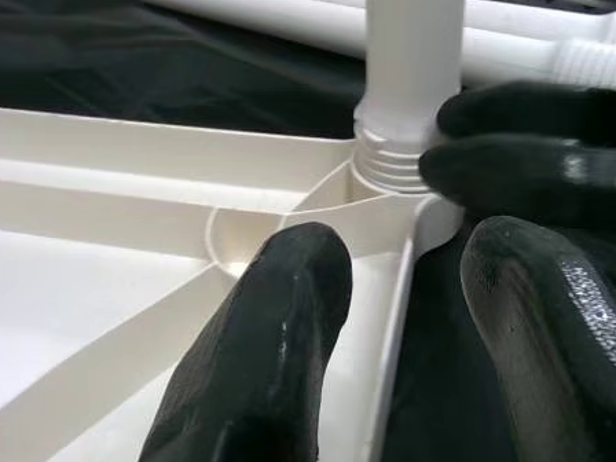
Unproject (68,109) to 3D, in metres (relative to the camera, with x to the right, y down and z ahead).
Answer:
(-0.137, -0.070, 0.328)

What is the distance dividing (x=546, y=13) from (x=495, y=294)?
1.013ft

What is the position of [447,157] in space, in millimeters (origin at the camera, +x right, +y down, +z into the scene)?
(48, -25, 187)

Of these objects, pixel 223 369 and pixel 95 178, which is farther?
pixel 95 178

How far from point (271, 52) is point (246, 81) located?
0.139ft

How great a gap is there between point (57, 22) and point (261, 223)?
290 mm

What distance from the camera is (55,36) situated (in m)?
0.39

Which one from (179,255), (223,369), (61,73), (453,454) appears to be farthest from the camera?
(61,73)

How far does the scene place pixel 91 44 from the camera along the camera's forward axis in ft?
1.25

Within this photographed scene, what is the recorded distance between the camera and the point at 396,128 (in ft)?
0.74

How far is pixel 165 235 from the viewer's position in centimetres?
24.0

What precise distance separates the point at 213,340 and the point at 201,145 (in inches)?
7.71

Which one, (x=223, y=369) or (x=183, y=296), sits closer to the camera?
(x=223, y=369)

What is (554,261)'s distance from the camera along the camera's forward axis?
71 millimetres

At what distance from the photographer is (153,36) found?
0.39 metres

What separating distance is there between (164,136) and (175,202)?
0.04 meters

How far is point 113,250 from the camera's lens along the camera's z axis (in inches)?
9.70

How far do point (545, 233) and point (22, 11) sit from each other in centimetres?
44.9

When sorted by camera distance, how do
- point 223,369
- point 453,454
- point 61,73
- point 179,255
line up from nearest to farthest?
point 223,369, point 453,454, point 179,255, point 61,73

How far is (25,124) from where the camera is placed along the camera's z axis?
27.3 cm

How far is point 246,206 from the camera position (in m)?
0.25

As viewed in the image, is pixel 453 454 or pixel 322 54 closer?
pixel 453 454

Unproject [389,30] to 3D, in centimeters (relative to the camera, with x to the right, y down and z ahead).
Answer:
(3.1, -7.6, 20.6)
